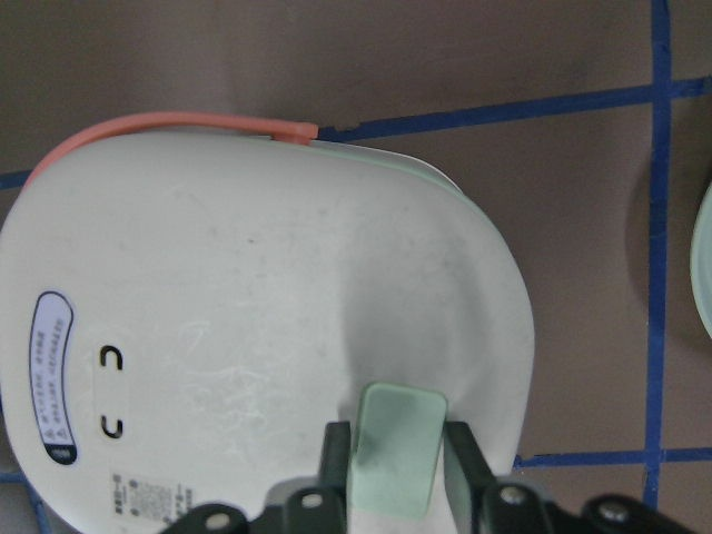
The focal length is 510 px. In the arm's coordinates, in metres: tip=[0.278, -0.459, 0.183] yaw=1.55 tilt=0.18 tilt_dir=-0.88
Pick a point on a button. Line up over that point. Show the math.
Button: at (396, 432)
Where the gripper would land: (397, 455)
Error right in the image ≈ 0.000 m
Error up in the image ≈ 0.008 m
Image right, in the arm's axes = (cos(yaw), sin(yaw)) = (cos(1.55), sin(1.55)) = (0.021, 1.000)
Image up, in the arm's axes = (-sin(yaw), cos(yaw)) = (-1.000, 0.021)
Move = error right × image right + error up × image up = 0.000 × (0.021, 1.000) + 0.008 × (-1.000, 0.021) = (-0.008, 0.000) m
Goal = tip + move = (0.278, -0.459) + (-0.008, 0.000) = (0.270, -0.459) m
Distance to move = √((-0.008)² + 0.000²) = 0.008 m
Already lined up (within 0.02 m)? 0.008 < 0.02, so yes
